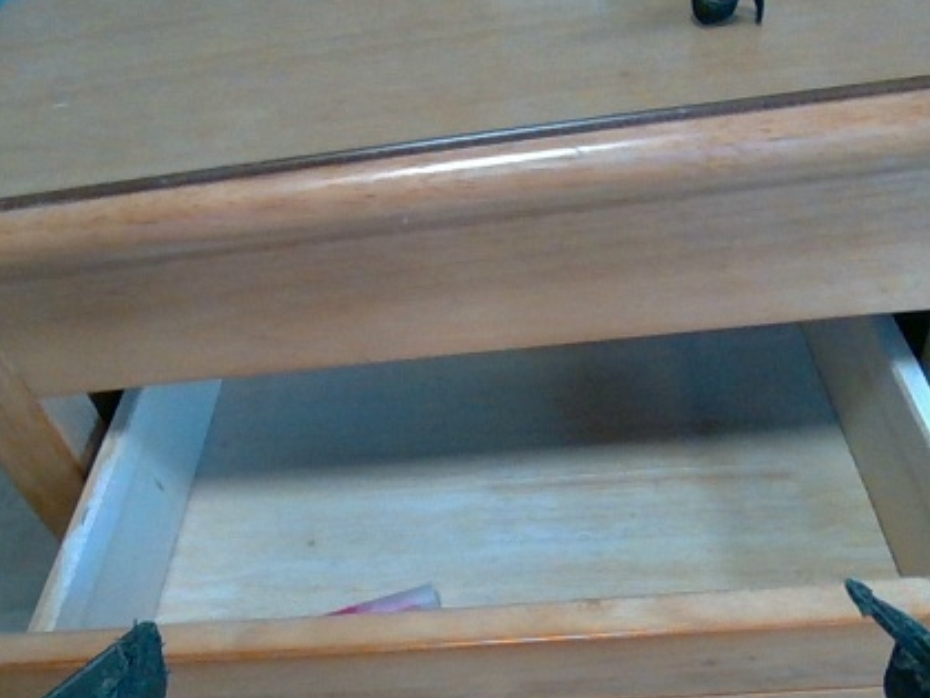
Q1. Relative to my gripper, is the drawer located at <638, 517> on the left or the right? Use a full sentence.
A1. To reach the drawer located at <638, 517>, the hand has to go right.

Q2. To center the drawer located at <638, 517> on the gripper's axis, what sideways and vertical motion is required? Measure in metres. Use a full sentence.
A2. To center the drawer located at <638, 517> on the tool axis, the gripper moves 0.088 metres to the right and 0.168 metres down.

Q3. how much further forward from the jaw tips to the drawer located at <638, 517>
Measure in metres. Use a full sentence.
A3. Ignoring sideways offset, the drawer located at <638, 517> is ahead of the fingertips along the gripper's pointing direction by 0.271 metres.

